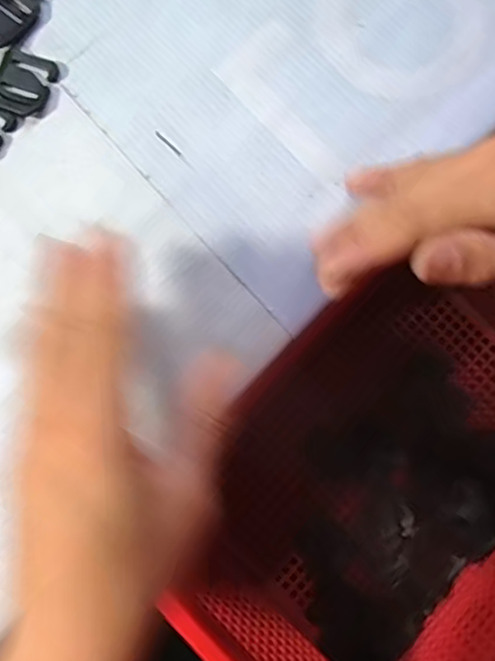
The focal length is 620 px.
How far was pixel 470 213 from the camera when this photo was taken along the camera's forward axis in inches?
9.28

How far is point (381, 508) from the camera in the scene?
438 millimetres

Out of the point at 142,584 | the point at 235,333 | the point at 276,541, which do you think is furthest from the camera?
the point at 276,541

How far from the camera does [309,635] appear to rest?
440 mm

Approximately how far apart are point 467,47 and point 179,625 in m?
0.339

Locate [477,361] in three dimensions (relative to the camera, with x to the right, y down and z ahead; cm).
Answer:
(16.5, 2.1, 45.6)

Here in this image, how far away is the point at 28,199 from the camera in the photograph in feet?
1.011

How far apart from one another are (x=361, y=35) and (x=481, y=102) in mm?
72

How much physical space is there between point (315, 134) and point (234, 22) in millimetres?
77

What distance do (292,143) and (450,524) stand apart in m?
0.279

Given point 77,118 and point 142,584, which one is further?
point 77,118

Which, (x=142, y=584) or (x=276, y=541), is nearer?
(x=142, y=584)

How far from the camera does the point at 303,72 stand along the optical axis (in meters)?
0.320

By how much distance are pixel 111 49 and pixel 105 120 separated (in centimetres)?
4.1

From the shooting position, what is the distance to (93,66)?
0.318m

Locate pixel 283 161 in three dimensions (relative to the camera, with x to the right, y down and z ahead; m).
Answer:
(0.018, -0.086, 0.314)

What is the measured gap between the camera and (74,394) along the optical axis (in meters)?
0.216

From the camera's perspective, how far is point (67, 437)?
0.207 meters

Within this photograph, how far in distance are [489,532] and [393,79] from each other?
0.988 ft

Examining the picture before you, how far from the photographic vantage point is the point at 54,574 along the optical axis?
203mm

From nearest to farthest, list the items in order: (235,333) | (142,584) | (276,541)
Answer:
(142,584) < (235,333) < (276,541)

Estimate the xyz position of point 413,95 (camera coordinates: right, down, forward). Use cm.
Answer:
(8.7, -12.3, 32.1)

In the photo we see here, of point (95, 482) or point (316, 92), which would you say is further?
point (316, 92)
